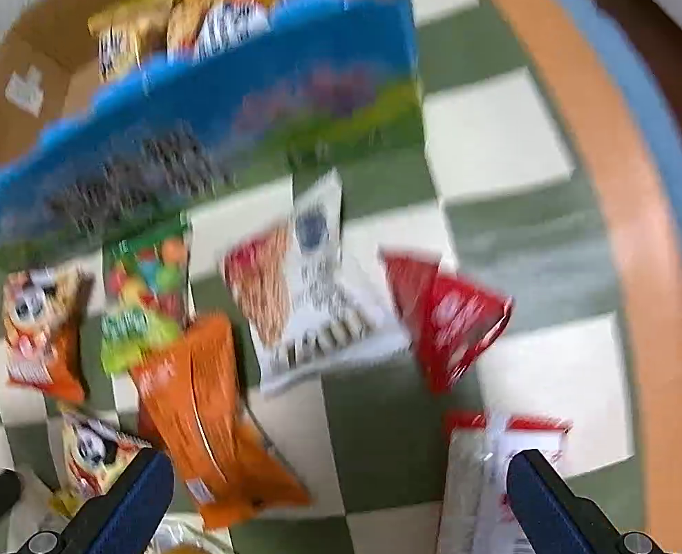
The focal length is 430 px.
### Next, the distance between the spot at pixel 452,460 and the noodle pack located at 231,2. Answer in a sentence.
A straight line from the spot at pixel 452,460 to the noodle pack located at 231,2 would be 332 millimeters long.

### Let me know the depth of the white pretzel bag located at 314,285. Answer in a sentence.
The white pretzel bag located at 314,285 sits 203 millimeters from the camera.

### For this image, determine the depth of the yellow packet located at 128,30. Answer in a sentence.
The yellow packet located at 128,30 appears at a camera distance of 283 millimeters.

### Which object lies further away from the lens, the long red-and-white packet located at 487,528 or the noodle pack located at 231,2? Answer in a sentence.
Between the long red-and-white packet located at 487,528 and the noodle pack located at 231,2, the one lying at greater depth is the noodle pack.

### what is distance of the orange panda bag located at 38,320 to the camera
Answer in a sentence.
From the look of it, the orange panda bag located at 38,320 is 247 millimeters from the camera.

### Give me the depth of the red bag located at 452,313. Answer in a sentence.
The red bag located at 452,313 is at a depth of 188 millimeters.

